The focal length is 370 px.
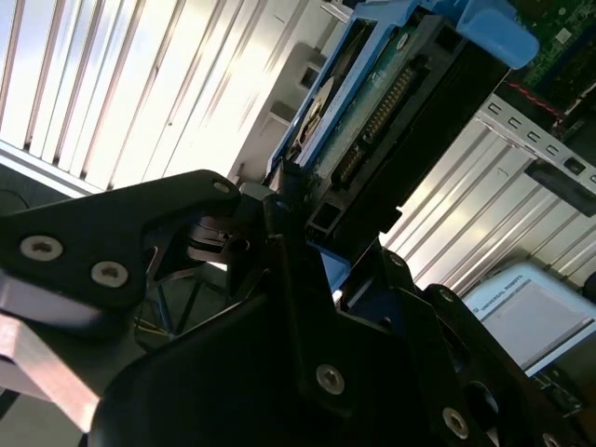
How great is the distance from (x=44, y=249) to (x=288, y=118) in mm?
395

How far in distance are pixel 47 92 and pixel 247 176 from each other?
0.903ft

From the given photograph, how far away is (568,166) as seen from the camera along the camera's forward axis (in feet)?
1.035

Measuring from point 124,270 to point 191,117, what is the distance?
1.458 feet

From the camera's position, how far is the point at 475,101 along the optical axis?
0.101 m

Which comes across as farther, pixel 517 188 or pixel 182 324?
pixel 182 324

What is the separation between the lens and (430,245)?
56.4cm

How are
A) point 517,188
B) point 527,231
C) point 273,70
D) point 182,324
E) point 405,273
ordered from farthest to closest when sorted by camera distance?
1. point 182,324
2. point 527,231
3. point 517,188
4. point 273,70
5. point 405,273

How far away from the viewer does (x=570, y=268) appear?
0.580 metres

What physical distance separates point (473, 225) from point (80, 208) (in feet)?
1.832

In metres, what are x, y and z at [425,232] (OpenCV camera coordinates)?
(0.193, 0.017, 0.553)

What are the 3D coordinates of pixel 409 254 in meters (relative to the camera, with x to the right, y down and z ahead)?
(0.175, 0.053, 0.575)

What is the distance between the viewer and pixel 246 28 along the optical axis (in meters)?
0.425

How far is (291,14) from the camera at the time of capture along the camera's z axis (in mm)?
417

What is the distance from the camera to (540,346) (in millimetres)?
632

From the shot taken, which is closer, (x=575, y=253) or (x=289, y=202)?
(x=289, y=202)

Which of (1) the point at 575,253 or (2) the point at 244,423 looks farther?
(1) the point at 575,253

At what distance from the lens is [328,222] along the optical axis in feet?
0.397

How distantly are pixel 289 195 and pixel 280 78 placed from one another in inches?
14.02

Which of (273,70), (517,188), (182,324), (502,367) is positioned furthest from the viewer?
(182,324)

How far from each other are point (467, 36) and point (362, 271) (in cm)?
7.9

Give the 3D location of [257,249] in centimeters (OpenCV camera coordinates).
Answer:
(-1.2, 0.9, 11.6)

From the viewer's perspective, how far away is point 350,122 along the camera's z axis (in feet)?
0.413
